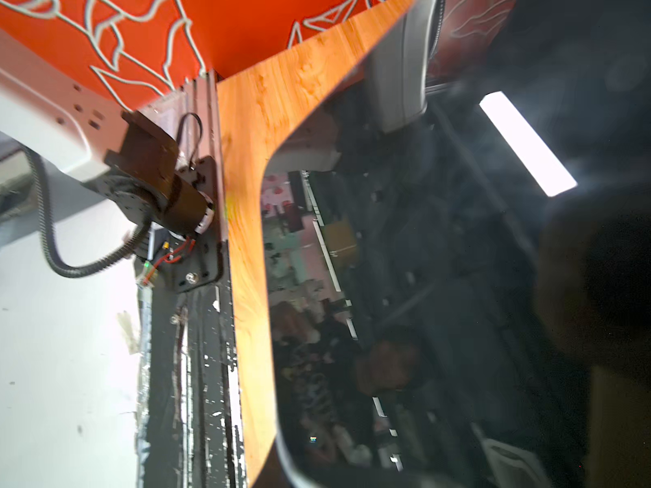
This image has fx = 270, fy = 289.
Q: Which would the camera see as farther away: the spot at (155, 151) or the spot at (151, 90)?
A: spot at (151, 90)
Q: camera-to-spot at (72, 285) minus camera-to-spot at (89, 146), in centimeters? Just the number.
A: 18
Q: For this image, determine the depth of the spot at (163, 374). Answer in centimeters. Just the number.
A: 32
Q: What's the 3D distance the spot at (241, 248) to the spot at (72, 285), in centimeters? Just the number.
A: 29
